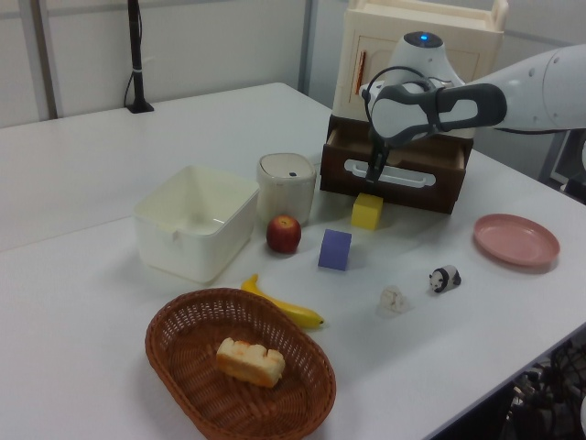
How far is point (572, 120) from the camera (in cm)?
72.0
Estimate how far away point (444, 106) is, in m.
0.827
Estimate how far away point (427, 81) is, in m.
0.942
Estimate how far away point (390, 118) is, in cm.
90.8
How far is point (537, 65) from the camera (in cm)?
74.1
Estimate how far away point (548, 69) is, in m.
0.725
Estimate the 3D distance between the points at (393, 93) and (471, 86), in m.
0.144
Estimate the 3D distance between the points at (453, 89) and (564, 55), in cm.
15.5
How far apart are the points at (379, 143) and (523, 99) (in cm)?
38.6
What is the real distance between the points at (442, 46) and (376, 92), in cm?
16.3
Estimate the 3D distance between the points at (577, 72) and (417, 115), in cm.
24.0
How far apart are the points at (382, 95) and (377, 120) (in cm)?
4.1
